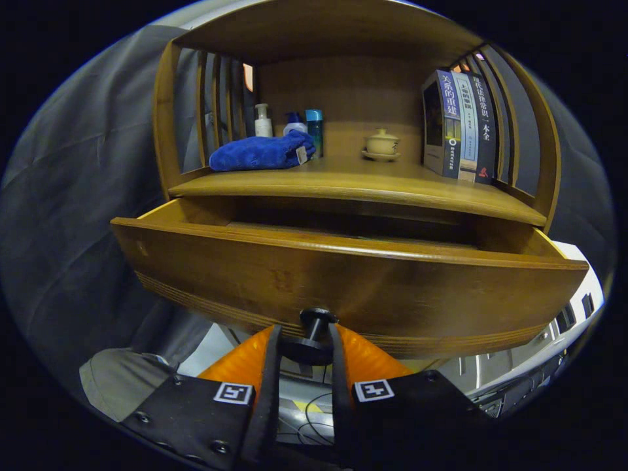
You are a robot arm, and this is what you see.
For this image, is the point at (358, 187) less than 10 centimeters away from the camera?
No
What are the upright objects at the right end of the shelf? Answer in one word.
Books
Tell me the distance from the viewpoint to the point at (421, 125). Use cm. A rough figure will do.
About 44 centimeters.
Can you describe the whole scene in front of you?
A wooden cabinet with slatted sides stands in front of dark grey fabric, and its drawer is pulled open with my gripper at the knob. On the shelf above are a blue cloth, some bottles, a small lidded cup on a saucer and a few upright books. Part of a brighter room can be seen at the lower right.
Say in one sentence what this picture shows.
A gripper with orange and black fingers is at the dark knob of an open wooden drawer, beneath a shelf holding a few household items.
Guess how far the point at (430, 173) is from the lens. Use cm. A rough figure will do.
The point at (430, 173) sits about 33 centimeters away.
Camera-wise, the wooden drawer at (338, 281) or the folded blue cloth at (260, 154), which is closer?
The wooden drawer, it seems.
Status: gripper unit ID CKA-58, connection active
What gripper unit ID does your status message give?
The gripper unit ID is CKA-58.
